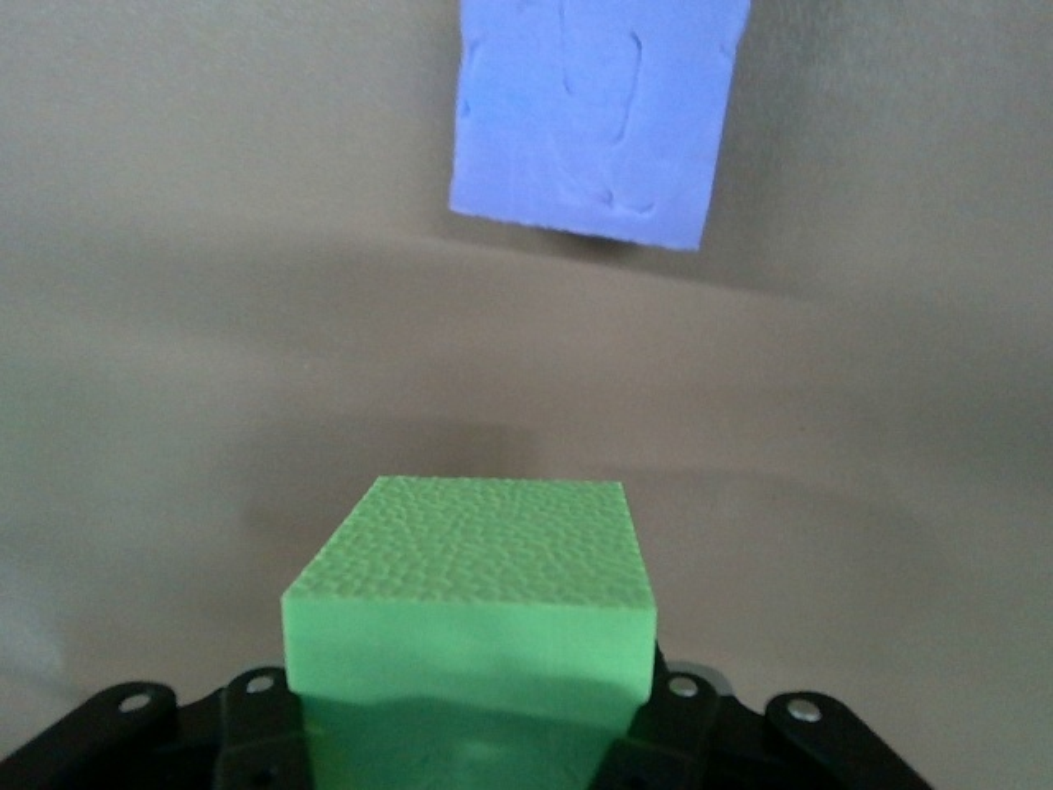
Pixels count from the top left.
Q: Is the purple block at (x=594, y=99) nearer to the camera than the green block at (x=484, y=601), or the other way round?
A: green block
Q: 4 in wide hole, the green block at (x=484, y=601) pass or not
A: yep
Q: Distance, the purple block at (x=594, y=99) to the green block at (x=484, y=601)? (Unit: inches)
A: 4.1
